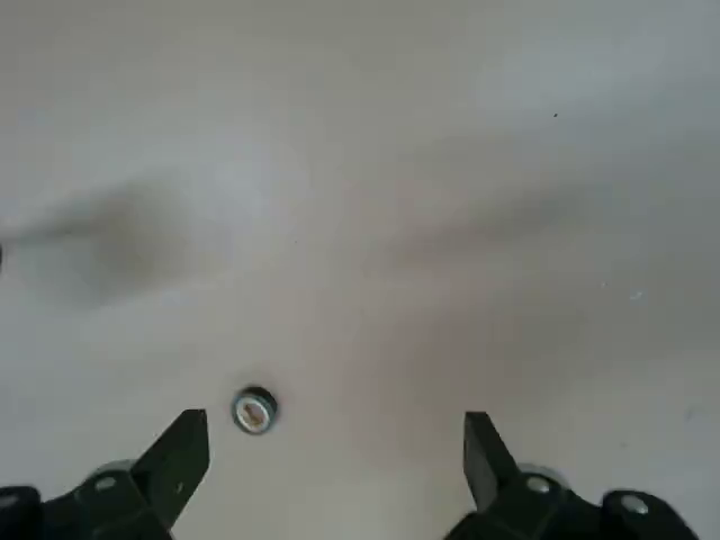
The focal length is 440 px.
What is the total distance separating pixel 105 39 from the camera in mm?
420

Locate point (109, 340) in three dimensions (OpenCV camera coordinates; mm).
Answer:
(-288, 73, 494)

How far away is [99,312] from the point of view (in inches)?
19.14

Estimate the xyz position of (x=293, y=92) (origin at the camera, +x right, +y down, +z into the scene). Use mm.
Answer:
(-69, -183, 433)

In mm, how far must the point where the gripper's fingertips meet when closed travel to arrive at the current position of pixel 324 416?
381

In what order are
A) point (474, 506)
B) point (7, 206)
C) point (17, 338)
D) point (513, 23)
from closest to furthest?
point (513, 23), point (7, 206), point (17, 338), point (474, 506)

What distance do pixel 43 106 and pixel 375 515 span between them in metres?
0.595

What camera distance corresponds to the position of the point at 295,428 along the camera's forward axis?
1.706 feet

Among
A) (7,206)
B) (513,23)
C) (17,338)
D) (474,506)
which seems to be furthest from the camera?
(474,506)

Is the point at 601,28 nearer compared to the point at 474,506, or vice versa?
the point at 601,28

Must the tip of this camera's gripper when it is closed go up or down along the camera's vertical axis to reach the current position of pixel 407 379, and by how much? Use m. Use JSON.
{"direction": "down", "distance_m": 0.070}

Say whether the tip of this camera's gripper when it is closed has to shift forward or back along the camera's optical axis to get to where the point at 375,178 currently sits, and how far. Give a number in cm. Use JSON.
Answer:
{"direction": "forward", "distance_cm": 29.8}

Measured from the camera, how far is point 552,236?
0.472 m

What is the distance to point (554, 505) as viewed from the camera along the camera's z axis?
89 millimetres

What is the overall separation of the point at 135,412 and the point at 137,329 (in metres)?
0.106

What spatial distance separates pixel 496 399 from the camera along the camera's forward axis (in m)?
0.517

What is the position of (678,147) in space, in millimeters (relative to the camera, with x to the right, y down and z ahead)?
(330, -134, 450)

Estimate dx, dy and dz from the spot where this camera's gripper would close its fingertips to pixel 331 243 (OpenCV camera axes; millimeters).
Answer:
(-25, -86, 315)

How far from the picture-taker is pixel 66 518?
0.093 meters

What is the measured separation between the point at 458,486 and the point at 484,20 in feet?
1.725

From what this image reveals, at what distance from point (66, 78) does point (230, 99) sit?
162mm

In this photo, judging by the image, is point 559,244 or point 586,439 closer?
point 559,244

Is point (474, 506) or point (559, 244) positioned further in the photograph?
point (474, 506)

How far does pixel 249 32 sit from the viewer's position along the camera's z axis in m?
0.419

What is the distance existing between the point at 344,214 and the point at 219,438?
1.012 feet

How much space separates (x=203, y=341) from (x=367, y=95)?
1.055 feet

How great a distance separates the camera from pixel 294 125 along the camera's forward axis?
441 mm
